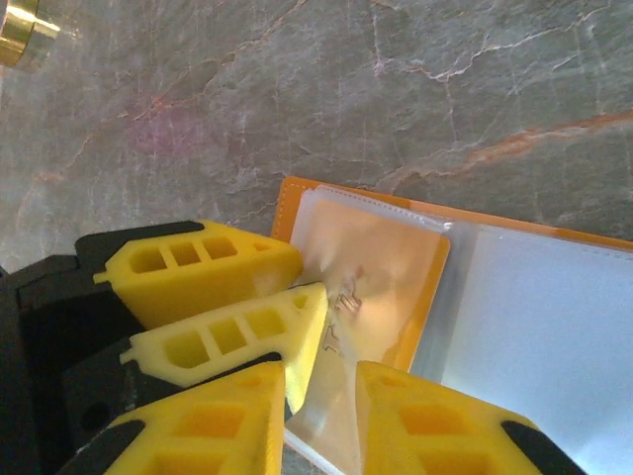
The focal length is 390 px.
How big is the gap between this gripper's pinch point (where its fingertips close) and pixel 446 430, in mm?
33

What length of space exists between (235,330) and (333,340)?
0.043 m

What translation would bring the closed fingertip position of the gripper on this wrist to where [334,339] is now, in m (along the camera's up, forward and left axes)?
(-0.002, 0.045, -0.005)

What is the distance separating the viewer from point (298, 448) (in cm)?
14.8

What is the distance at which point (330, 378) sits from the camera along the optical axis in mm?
139

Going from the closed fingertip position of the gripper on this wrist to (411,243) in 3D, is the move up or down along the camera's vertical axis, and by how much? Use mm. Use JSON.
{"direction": "up", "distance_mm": 32}

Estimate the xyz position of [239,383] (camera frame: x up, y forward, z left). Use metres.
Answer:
(-0.030, 0.078, 0.016)

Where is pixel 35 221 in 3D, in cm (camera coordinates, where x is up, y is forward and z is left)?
(1.2, 35.3, 26.3)

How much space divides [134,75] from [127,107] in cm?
2.1

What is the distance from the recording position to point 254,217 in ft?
0.581

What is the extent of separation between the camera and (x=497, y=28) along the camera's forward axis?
0.380 feet

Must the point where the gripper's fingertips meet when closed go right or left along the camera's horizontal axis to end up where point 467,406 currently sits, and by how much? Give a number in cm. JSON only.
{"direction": "right", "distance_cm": 2.6}

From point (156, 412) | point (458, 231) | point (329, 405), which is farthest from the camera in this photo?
point (329, 405)

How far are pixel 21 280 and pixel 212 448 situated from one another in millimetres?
83

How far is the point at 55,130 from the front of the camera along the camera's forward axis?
32.8cm

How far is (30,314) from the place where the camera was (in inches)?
3.84

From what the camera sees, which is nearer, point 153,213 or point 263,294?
point 263,294

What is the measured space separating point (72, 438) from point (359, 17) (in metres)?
0.157

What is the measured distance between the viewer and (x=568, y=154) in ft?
0.342

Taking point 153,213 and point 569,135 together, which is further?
point 153,213

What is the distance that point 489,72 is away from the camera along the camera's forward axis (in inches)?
4.60

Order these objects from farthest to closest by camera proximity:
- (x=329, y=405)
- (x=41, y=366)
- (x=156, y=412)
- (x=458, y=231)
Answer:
(x=329, y=405)
(x=458, y=231)
(x=41, y=366)
(x=156, y=412)

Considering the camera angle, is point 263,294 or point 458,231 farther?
point 263,294

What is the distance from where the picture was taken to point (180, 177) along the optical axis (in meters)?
0.214

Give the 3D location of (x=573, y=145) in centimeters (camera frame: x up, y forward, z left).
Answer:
(2.4, 10.4, -6.8)

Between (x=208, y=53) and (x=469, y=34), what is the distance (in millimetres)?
137

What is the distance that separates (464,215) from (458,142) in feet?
0.076
